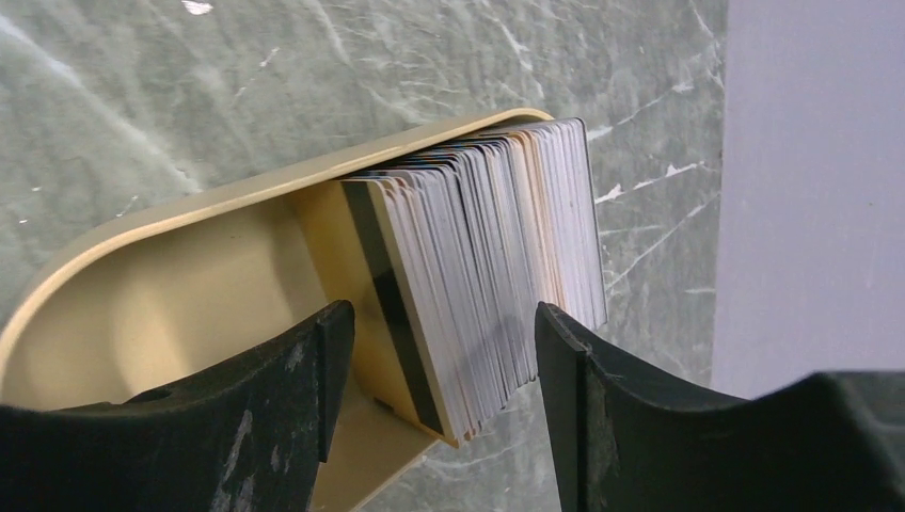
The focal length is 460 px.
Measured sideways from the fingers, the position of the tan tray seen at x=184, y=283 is 77 millimeters left.
